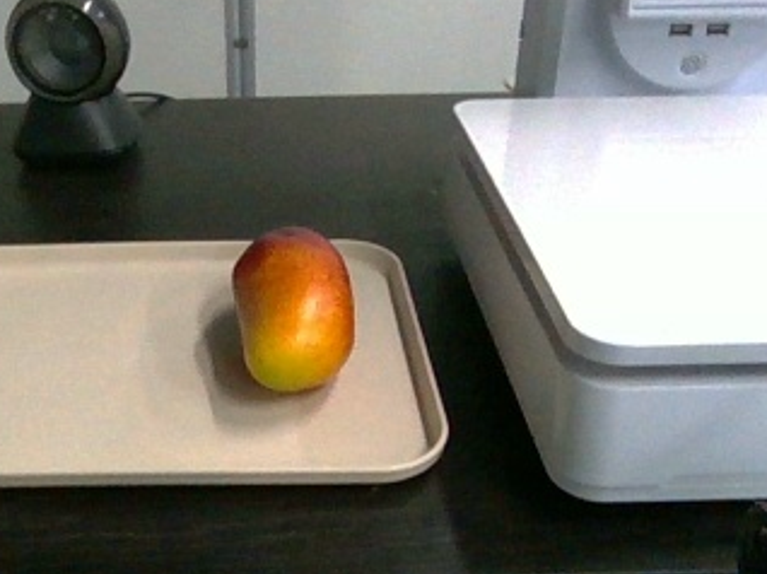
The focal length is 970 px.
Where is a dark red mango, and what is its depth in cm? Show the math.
Location: (293, 309)
Opposite edges: (236, 319), (353, 301)
Span in the image = √((353 − 236)² + (319 − 301)²) = 118 px
Real span ≈ 5.7 cm
Distance = focal length × real span ÷ span in the image = 970 × 5.7 ÷ 118 = 46.9 cm
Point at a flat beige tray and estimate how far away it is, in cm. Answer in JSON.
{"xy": [39, 372], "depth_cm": 50.1}
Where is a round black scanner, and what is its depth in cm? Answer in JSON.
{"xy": [71, 66], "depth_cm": 72.7}
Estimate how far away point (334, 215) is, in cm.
65.5
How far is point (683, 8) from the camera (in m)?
0.602
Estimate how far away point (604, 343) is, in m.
0.357
